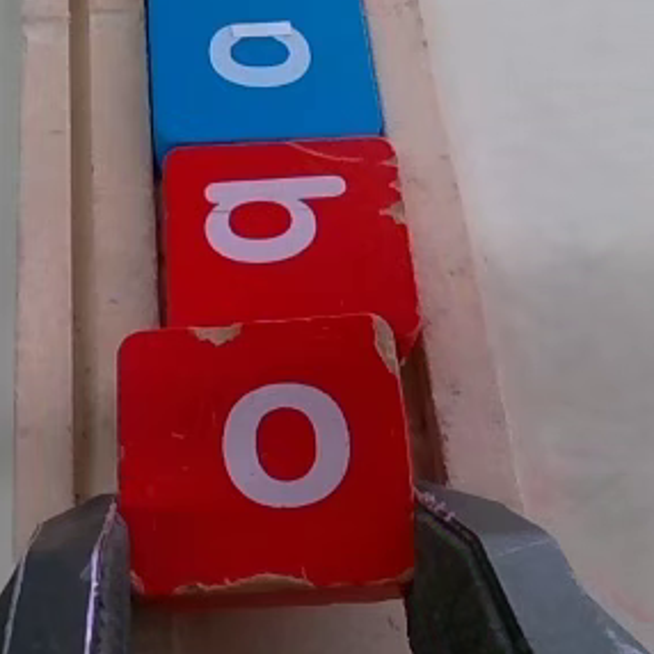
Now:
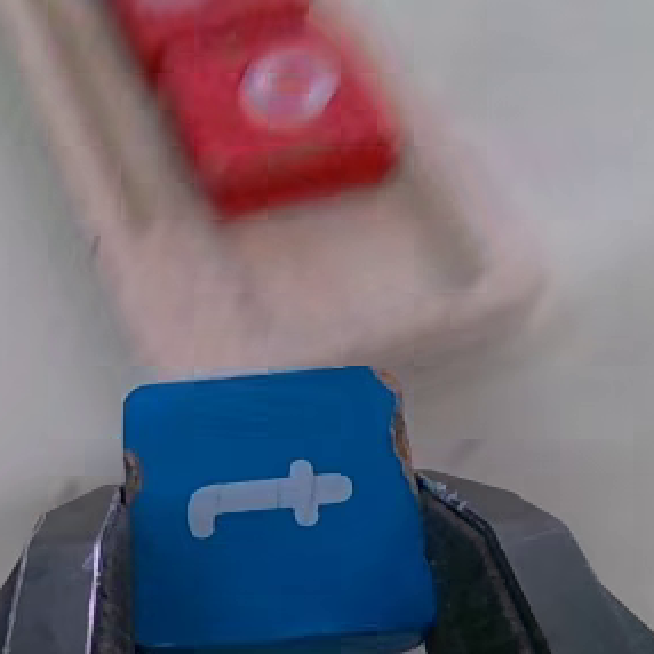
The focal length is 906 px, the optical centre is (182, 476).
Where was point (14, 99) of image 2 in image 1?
[19, 332]
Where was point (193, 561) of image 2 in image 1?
moved
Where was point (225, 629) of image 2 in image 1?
moved
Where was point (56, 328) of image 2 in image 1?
out of view
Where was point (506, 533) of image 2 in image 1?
on the gripper
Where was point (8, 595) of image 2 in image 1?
on the gripper
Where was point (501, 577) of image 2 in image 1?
on the gripper
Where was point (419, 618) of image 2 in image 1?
on the gripper
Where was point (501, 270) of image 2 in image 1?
out of view
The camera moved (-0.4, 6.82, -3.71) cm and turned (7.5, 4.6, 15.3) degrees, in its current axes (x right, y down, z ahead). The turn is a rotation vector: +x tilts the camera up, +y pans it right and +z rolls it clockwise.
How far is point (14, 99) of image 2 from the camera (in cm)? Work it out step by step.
Match in image 1: (19, 332)
Lens distortion: small
Corrected for the turn = (19, 332) rotated by (-7.5, -4.6, -15.3) degrees = (-72, 507)
Parallax in y = 507 - 99 = 408 px
Pixels from centre = 507 - 476 = 31 px
Depth = (focal length * move down - pixels from centre * move ahead) / parallax = (906 * 6.82 - 31 * (-3.71)) / 408 = (6178.92 - (-115.01)) / 408 = 6293.93 / 408 = 15.4 cm
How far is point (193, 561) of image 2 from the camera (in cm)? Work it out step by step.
Match in image 1: it moved, so can't triangulate
Depth by eye: about 9.2 cm
